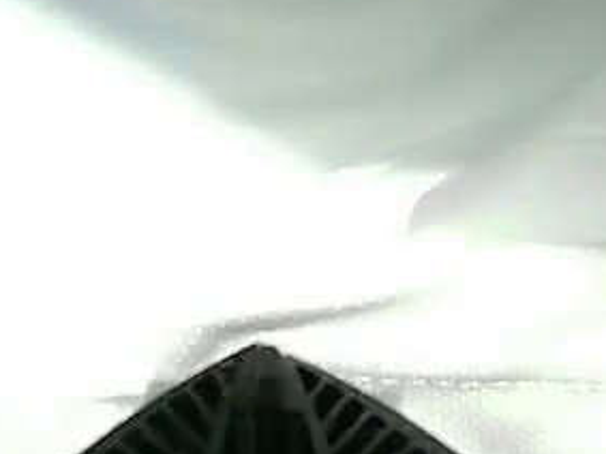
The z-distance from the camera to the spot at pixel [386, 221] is 145 mm.
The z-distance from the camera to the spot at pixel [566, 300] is 146 mm.
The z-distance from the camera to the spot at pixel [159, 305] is 150 mm.
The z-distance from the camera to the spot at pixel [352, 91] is 148 mm.
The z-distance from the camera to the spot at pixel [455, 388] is 147 mm.
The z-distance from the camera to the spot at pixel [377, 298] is 144 mm.
